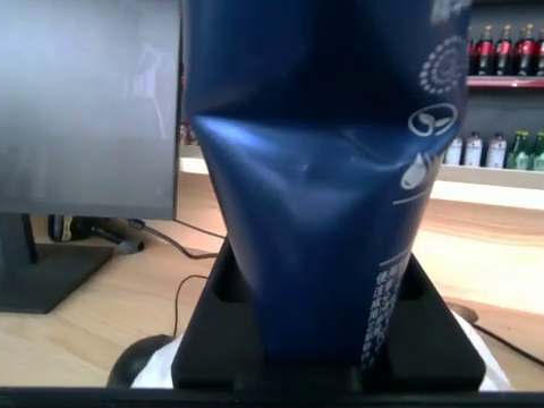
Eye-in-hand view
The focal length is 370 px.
(1) I want to know how far point 353,203 is from the camera. Measure in inches.
Solution: Approximately 2.0 inches
(2) From the tube at 328,170, how far is point 374,288 in inches?
Solution: Approximately 0.9 inches
(3) Let me know whether the tube at 328,170 is farther from the camera than 1 inch. True or false?
Solution: True
(4) How much more distant from the viewpoint is point 122,117 than point 434,321 in inches?
Solution: Approximately 15.9 inches
(5) camera to point 342,219 distance pls
Measure in inches.
Solution: Approximately 2.0 inches
